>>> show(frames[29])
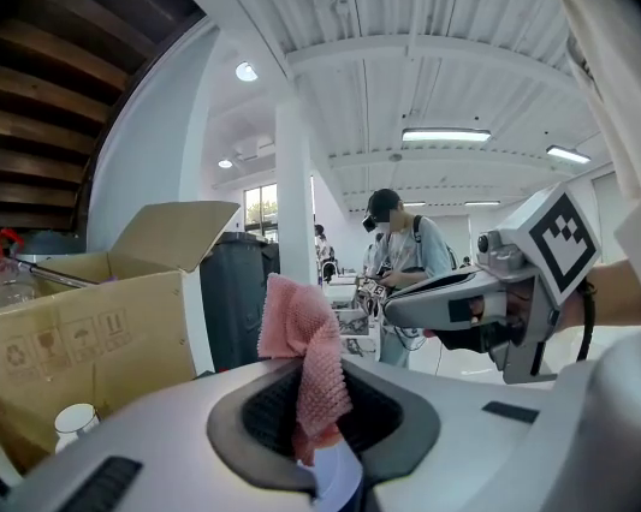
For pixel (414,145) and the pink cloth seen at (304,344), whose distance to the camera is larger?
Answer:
Pixel (414,145).
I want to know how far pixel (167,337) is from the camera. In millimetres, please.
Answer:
~297 mm.
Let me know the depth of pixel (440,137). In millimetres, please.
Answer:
~1759 mm.
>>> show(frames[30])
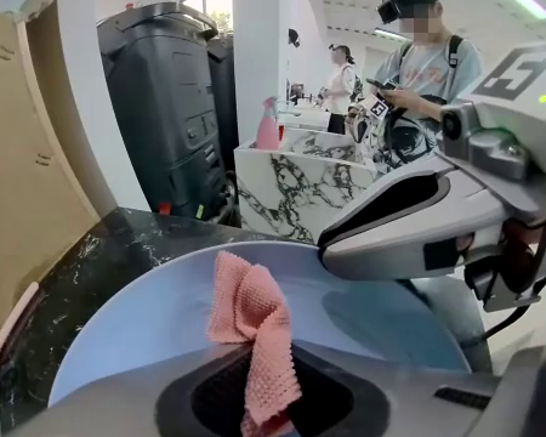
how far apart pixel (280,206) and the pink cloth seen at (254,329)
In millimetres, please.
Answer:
~596 mm.
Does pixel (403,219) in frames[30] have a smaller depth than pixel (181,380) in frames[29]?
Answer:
Yep.
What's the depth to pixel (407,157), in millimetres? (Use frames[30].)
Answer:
~705 mm.
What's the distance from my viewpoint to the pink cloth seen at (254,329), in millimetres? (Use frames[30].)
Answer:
~92 mm.
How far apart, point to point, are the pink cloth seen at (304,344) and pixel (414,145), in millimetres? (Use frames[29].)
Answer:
~3370 mm.
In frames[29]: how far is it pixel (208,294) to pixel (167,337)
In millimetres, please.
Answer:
~566 mm.
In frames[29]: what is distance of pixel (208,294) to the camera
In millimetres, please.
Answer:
~812 mm.
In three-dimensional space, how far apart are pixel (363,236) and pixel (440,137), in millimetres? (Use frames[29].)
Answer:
~2586 mm.
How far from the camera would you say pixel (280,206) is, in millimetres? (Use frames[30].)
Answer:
~677 mm.
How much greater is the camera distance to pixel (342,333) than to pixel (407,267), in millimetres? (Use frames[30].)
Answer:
~26 mm.
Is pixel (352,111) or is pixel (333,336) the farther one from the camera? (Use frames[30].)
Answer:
Pixel (352,111).
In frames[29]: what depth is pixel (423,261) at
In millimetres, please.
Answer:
~883 mm.
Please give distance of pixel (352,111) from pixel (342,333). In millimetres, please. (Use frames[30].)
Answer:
~879 mm.
